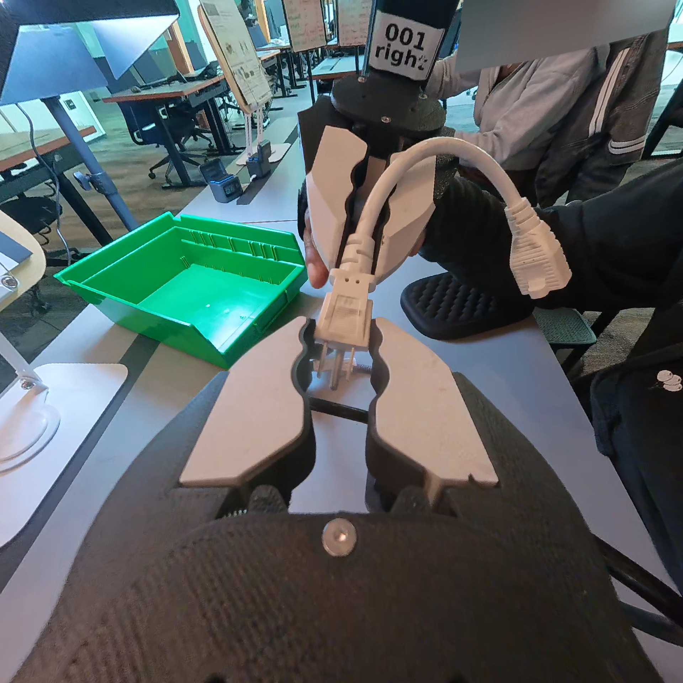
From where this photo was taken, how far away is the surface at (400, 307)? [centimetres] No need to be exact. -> I'd say 45 centimeters.
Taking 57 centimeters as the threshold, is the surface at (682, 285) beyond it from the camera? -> no
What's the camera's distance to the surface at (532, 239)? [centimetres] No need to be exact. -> Around 19 centimeters.
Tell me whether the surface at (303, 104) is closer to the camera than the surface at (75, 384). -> no
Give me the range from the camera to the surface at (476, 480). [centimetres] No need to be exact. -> Close to 6 centimeters.
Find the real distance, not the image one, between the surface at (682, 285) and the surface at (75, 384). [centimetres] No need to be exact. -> Roughly 71 centimeters.
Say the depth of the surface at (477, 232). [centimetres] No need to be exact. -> The camera is 30 centimeters from the surface at (477, 232).
